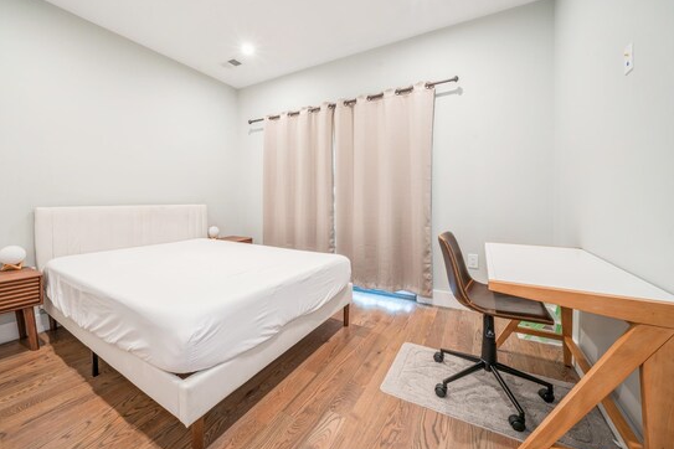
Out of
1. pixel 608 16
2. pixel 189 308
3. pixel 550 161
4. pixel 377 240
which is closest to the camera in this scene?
pixel 189 308

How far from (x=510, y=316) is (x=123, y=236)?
11.0 feet

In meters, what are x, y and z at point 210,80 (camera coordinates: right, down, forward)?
(-1.79, -2.04, 3.72)

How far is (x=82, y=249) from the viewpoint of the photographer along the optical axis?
2.44m

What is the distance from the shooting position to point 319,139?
3.42 m

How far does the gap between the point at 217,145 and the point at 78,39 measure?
1758mm

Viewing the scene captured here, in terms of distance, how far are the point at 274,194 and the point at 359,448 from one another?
3.06 meters

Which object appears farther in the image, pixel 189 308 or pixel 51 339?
pixel 51 339

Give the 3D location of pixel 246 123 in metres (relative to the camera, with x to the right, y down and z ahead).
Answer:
(-1.40, -1.56, 4.12)

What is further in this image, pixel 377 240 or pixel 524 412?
pixel 377 240

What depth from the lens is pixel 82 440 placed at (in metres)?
1.28

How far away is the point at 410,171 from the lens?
118 inches

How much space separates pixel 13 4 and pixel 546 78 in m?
4.52

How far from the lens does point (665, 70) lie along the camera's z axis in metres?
1.11

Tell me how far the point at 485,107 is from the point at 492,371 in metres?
2.28

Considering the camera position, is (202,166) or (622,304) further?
(202,166)

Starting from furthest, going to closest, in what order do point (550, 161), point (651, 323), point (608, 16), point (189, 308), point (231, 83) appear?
1. point (231, 83)
2. point (550, 161)
3. point (608, 16)
4. point (189, 308)
5. point (651, 323)

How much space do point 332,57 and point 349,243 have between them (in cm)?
227

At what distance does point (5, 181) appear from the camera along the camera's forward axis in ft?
6.69

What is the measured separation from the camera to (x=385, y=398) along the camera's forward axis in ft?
5.46

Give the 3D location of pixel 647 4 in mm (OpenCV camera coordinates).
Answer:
(1261, -908, 1211)

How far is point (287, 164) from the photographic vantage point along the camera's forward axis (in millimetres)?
3706

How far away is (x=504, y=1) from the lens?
2.52m
